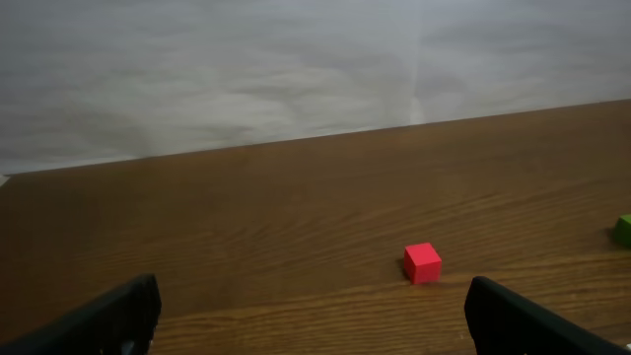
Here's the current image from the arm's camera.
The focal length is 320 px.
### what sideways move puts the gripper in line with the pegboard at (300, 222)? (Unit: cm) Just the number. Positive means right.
No pegboard in this image

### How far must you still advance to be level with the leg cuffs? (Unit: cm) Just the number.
Not visible

